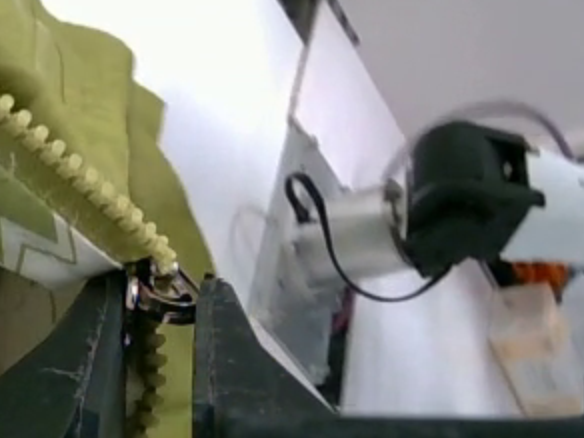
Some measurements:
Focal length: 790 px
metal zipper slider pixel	161,291
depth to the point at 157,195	40.6 cm
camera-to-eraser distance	not in the image
